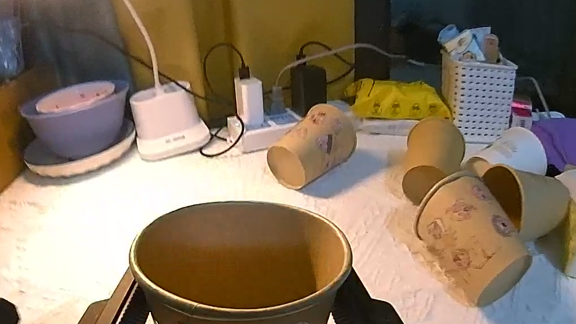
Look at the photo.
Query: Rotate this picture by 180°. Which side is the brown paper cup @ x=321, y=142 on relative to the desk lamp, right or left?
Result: left
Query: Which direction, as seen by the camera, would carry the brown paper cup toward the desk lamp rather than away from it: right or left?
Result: left
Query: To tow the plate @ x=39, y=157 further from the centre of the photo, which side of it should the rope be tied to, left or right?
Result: left
